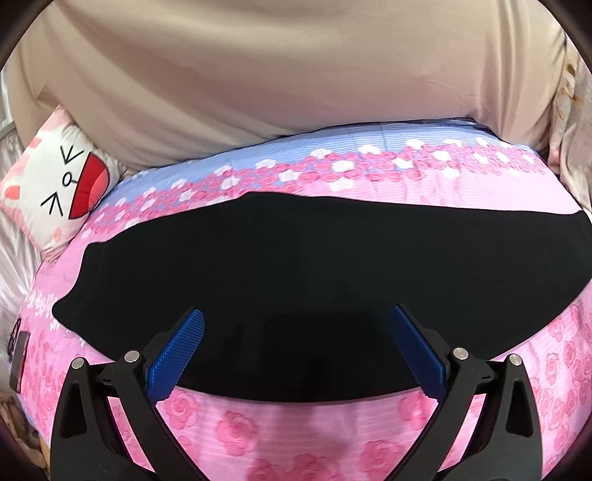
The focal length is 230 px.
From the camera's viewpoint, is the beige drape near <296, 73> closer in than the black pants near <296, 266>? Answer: no
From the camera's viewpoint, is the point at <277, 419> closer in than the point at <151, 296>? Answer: yes
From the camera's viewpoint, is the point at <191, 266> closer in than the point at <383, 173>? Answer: yes
